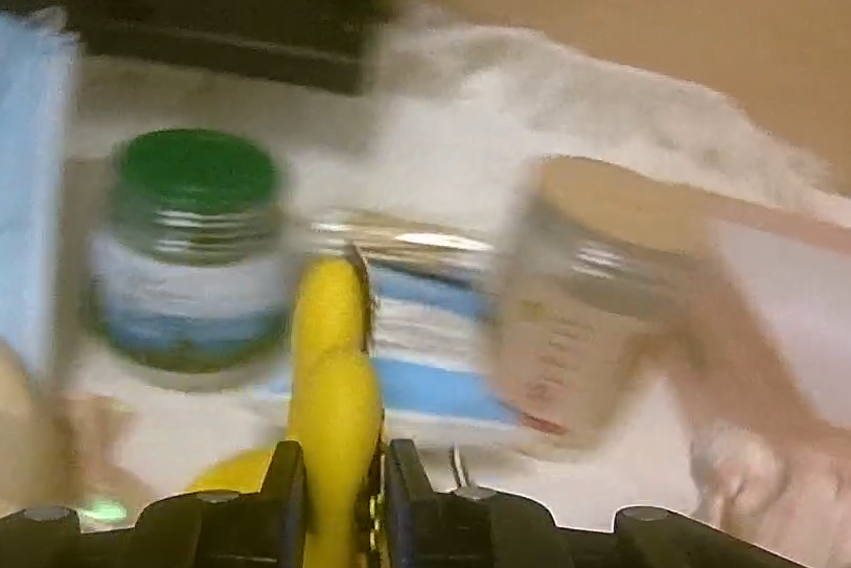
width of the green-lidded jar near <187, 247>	7.1 centimeters
